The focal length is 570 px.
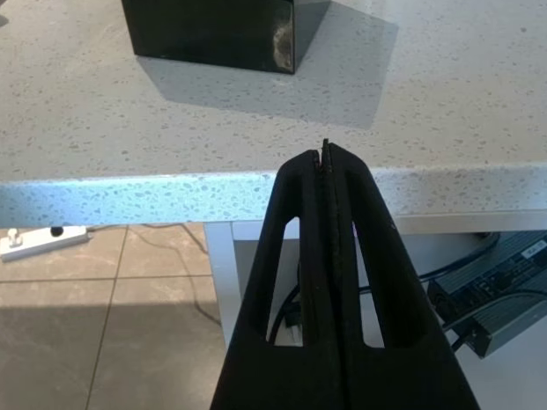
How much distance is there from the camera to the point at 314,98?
362 mm

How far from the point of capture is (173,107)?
364 mm

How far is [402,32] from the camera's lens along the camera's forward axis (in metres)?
0.42

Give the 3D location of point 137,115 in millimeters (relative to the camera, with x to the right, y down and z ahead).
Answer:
(-85, -57, 360)

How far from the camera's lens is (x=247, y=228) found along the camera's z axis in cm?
32.9

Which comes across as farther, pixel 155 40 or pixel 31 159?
pixel 155 40

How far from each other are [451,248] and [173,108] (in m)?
0.44

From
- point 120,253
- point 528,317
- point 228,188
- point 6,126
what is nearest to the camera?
point 228,188

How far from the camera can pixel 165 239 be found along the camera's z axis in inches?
53.60

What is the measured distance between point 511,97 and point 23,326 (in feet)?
3.76

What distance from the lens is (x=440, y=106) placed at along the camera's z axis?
350 millimetres

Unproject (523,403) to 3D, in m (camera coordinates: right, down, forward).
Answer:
(0.260, 0.205, 0.593)

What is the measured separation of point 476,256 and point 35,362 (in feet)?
2.98

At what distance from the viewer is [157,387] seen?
110.4 centimetres

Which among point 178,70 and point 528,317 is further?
point 528,317

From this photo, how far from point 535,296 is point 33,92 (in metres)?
0.54

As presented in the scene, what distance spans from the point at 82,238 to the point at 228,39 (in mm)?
1107

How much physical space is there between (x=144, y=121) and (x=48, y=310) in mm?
1015

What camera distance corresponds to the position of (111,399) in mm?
1093

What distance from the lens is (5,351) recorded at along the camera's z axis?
3.886 ft

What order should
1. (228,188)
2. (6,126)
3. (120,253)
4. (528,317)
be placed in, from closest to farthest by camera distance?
(228,188)
(6,126)
(528,317)
(120,253)

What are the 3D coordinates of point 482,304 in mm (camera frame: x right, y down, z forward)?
(222, 105, 606)

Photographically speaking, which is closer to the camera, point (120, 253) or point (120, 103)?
point (120, 103)
